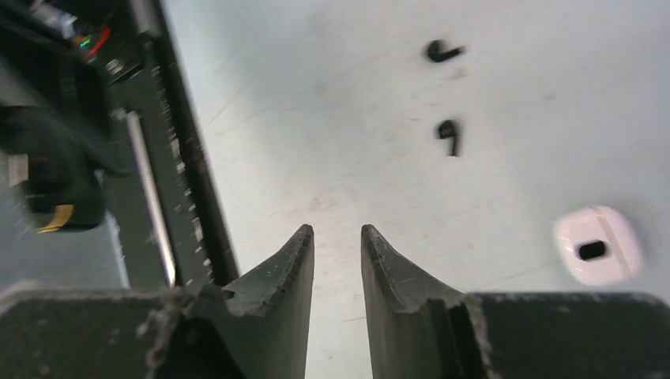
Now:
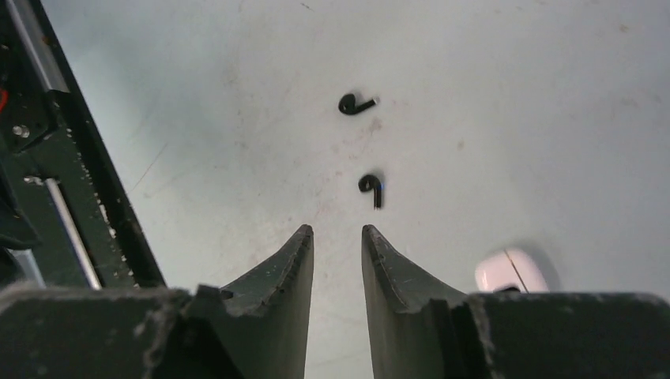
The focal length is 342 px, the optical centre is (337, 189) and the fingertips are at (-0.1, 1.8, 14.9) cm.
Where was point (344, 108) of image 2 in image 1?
[428, 55]
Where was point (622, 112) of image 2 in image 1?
out of view
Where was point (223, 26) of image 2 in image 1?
out of view
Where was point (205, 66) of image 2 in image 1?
[294, 11]
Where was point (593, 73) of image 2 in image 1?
out of view
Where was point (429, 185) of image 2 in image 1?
[511, 137]
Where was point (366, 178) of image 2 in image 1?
[443, 126]
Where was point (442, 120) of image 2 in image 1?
[533, 72]
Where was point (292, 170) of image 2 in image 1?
[367, 115]
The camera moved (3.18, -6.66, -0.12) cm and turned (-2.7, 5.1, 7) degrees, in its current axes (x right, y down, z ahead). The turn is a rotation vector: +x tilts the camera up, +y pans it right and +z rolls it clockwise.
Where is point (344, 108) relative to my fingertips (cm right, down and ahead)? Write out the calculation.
Match in image 1: (428, 55)
Lens distortion: small
Without the rotation = (428, 55) rotated by (2.7, -5.1, -7) degrees = (380, 30)
Disparity in y = 30 - 108 = -78 px
Pixels from centre = 30 - 189 = -159 px
Depth = (focal length * move down - pixels from centre * move ahead) / disparity = (342 * (-6.66) - (-159) * (-0.12)) / (-78) = (-2277.72 - 19.08) / (-78) = -2296.8 / (-78) = 29.4 cm
Right of the camera ≈ 0.5 cm
Down from the camera ≈ -7.1 cm
From the fingertips = (right, down, depth) - fingertips = (0.5, -7.1, 29.4) - (-0.1, 1.8, 14.9) = (0.6, -8.9, 14.5) cm
If I closed now, would that point be between the fingertips? no
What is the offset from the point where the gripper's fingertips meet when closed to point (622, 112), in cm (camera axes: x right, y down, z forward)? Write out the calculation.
Match in image 1: out of view, so can't triangulate
Estimated depth ≈ 24.3 cm
Right of the camera ≈ 20.5 cm
Down from the camera ≈ -5.6 cm
From the fingertips = (right, down, depth) - fingertips = (20.5, -5.6, 24.3) - (-0.1, 1.8, 14.9) = (20.6, -7.4, 9.4) cm
If I closed now, would that point be between the fingertips? no
